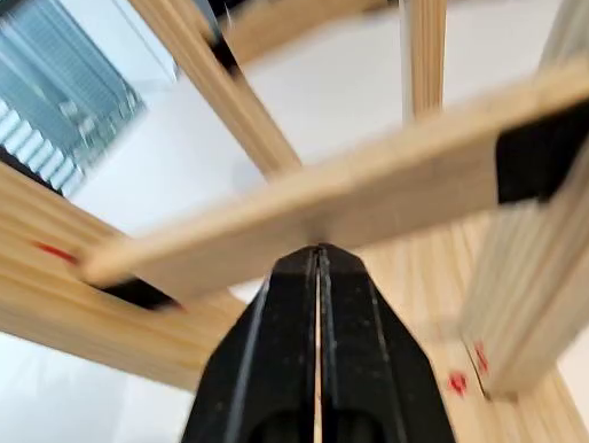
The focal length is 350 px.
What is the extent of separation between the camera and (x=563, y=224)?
83mm

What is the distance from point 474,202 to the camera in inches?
3.35

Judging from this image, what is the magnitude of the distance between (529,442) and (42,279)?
8.61 inches

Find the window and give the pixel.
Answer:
[56, 99]

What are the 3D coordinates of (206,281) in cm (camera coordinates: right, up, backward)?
(-2.9, -2.0, -11.7)

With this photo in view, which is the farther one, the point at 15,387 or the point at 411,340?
the point at 15,387

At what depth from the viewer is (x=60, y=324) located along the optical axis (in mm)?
107

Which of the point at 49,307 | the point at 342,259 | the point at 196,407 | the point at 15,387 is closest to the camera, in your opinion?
the point at 196,407

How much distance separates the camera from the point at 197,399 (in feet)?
0.200

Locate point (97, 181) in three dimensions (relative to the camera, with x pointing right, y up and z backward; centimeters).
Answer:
(-35.5, 7.1, -66.2)

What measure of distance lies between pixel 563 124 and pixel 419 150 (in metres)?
0.029

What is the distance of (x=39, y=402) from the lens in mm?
347

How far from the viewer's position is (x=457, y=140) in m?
0.071

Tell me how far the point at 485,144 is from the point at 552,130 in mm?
14

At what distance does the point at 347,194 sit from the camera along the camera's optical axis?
8.3cm

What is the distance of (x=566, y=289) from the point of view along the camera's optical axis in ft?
0.305

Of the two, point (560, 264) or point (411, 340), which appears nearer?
point (411, 340)

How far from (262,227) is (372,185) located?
3.2 centimetres
